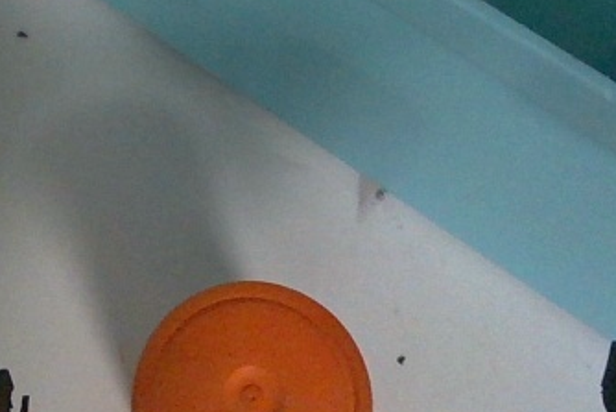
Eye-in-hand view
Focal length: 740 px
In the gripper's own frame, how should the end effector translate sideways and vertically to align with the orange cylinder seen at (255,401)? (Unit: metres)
Shift 0.001 m to the left and 0.031 m down.
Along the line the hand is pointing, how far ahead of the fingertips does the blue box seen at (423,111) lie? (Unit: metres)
The blue box seen at (423,111): 0.104 m.
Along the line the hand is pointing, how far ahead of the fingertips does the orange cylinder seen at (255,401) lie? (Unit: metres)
The orange cylinder seen at (255,401): 0.026 m.
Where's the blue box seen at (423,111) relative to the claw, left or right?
right
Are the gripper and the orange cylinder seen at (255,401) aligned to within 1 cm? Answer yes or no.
No.
